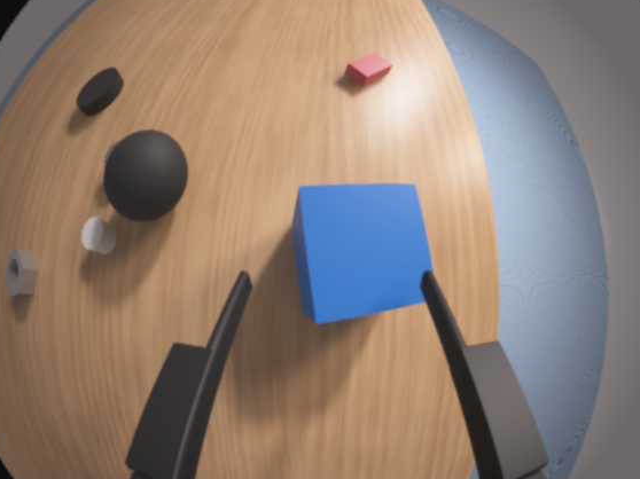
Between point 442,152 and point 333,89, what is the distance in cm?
11.4

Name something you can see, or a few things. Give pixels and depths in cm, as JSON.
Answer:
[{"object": "cap", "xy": [99, 235], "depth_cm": 11.8}, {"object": "block", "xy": [359, 249], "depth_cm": 10.3}, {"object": "ball", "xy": [146, 175], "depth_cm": 10.2}]

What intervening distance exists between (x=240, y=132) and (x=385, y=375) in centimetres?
20.6

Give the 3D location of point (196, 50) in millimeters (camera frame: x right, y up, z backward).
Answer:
(-132, 197, -182)

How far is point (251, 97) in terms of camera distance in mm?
177

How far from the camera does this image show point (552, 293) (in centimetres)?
137.4

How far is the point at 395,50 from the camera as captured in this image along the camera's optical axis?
22.5 cm

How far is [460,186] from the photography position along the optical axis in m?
0.193

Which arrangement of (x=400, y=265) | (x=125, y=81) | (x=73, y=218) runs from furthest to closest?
1. (x=125, y=81)
2. (x=73, y=218)
3. (x=400, y=265)

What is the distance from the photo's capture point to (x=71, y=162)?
138 millimetres

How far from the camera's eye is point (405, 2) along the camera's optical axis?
280mm

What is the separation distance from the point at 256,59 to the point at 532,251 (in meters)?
2.113

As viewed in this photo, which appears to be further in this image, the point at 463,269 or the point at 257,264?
the point at 463,269

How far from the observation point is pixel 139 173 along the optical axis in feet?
0.325

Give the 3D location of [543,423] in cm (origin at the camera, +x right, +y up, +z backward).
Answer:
(205.4, -170.8, -111.4)

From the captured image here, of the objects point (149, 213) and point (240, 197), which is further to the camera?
point (240, 197)

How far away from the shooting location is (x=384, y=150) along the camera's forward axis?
186 mm

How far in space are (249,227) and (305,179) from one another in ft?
0.167
